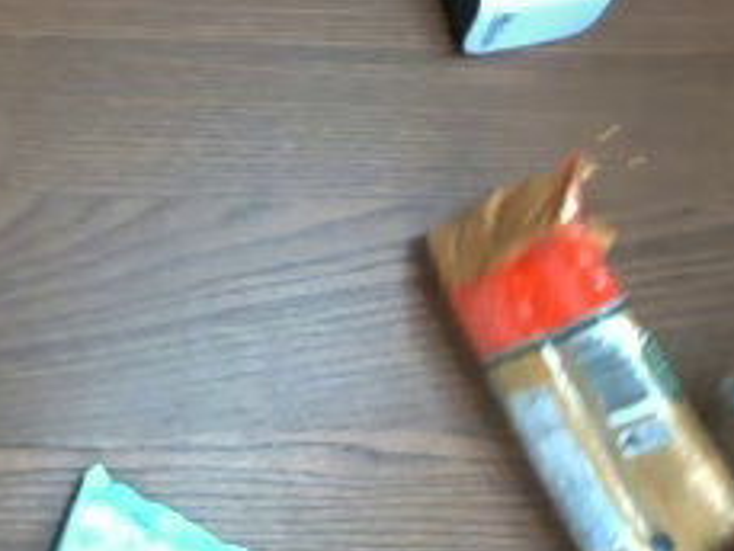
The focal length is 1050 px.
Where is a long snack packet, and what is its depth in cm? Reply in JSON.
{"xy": [626, 456], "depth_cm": 47.6}
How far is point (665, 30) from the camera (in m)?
0.65
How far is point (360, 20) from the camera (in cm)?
60.6
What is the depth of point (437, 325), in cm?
55.2
